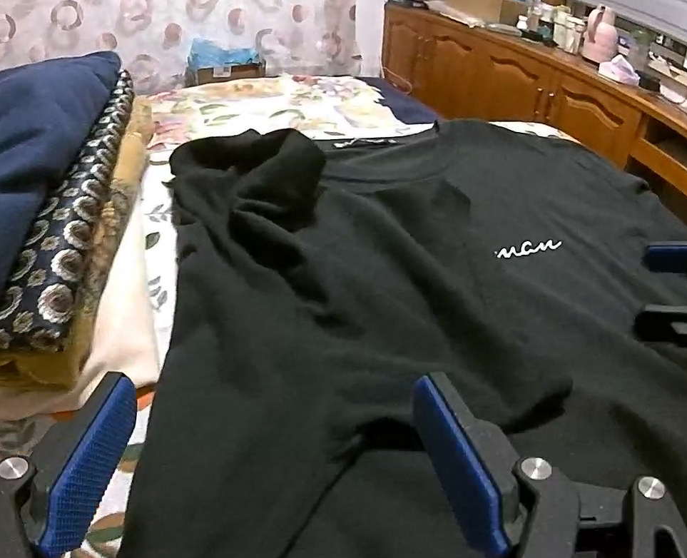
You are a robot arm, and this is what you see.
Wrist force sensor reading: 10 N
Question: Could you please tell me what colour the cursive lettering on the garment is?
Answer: White

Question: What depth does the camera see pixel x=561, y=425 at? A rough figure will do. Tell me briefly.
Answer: It's roughly 184mm from the lens.

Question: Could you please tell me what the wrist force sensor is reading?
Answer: The wrist force sensor is reading 10 N.

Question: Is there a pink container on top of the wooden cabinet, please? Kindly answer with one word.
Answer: Yes

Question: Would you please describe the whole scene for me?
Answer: Dark clothing is spread out on a bed with a floral cover, and a stack of folded fabrics sits on the left. Behind it are a patterned curtain and a wooden cabinet with various items on top. Parts of black and blue grippers are visible at the edges of the view.

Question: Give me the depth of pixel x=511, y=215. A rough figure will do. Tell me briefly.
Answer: Estimated at 315mm.

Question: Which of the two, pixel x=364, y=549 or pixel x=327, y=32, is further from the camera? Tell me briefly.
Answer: Pixel x=327, y=32 is more distant.

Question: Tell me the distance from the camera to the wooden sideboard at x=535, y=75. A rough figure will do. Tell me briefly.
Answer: It's 1365mm away.

